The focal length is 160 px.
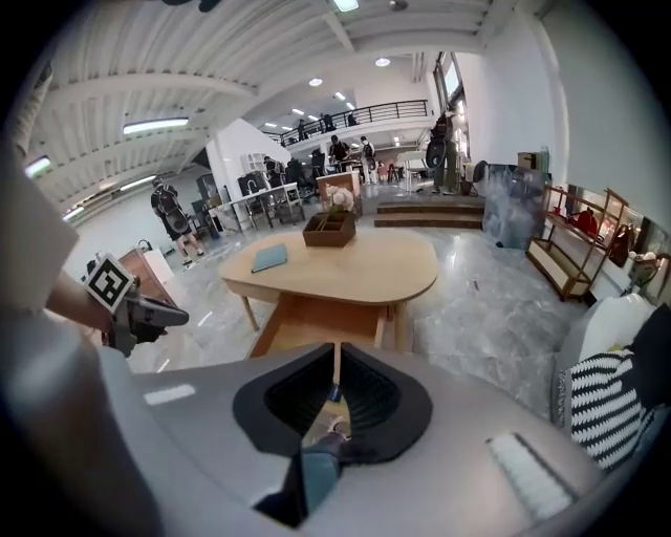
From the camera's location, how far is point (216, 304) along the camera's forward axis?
1155mm

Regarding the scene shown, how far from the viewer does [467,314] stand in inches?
27.75

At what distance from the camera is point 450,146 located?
1.64 meters

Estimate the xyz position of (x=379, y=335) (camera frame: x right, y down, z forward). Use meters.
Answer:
(0.091, 0.155, 0.328)

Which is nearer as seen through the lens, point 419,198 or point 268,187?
point 419,198

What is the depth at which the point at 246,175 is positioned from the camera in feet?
10.20

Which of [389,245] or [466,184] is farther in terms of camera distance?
[466,184]

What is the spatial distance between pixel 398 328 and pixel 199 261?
3191 mm

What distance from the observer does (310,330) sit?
1.495 ft

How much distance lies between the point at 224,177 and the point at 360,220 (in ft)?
11.40

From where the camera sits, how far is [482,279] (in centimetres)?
87.9

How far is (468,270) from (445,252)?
305 millimetres

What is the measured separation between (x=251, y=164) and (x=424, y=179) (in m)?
4.44

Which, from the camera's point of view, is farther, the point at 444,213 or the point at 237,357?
the point at 444,213

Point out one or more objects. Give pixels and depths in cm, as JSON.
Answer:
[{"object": "drawer", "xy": [314, 321], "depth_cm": 47.7}]

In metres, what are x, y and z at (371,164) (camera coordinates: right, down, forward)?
(1.033, -3.134, 4.337)

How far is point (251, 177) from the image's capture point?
309.8cm

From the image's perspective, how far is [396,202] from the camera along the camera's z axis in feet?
7.34
